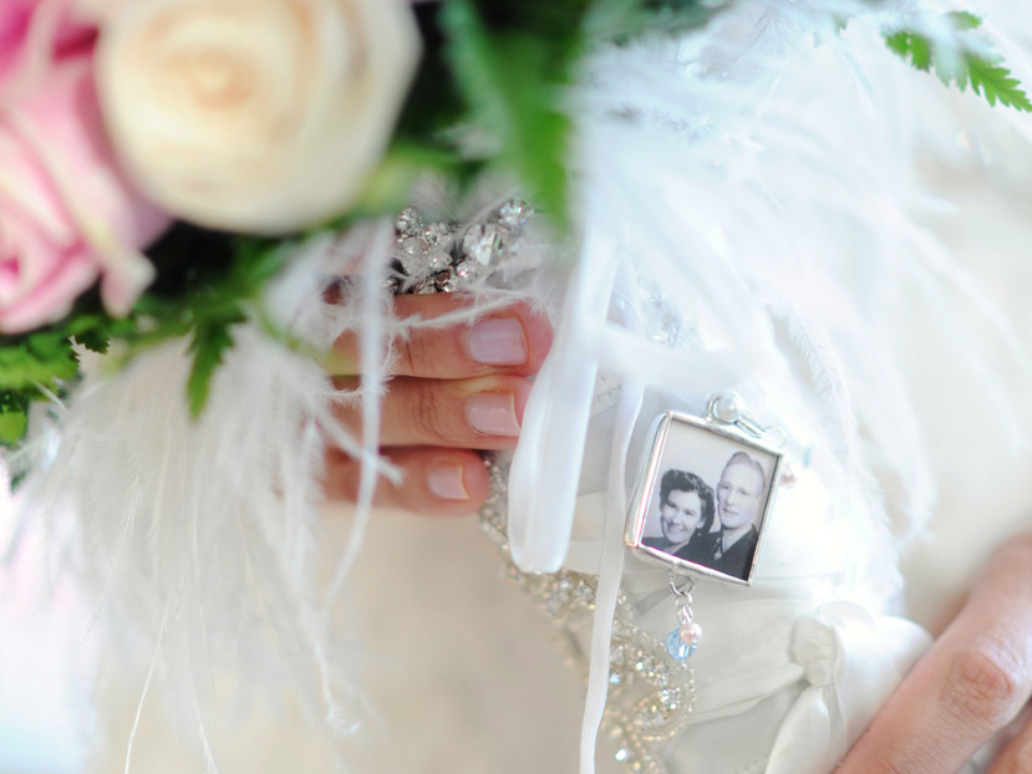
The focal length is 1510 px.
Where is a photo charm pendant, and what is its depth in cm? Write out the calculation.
Position in the image: (705, 504)
Edge pixels: (674, 656), (727, 396)
Span in the image = √((727 - 674)² + (656 - 396)²) = 265 px
Actual span ≈ 5.2 cm
Depth = focal length · actual span / span in the image = 1510 · 5.2 / 265 = 29.6 cm
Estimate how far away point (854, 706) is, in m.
0.320
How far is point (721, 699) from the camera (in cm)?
31.3
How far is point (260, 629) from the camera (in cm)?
30.4
